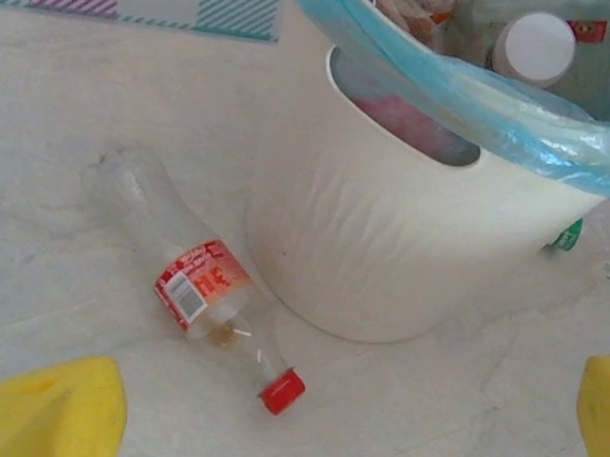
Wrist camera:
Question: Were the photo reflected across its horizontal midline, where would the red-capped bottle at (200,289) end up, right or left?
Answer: Left.

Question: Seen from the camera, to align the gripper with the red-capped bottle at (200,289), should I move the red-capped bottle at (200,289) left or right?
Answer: Right.

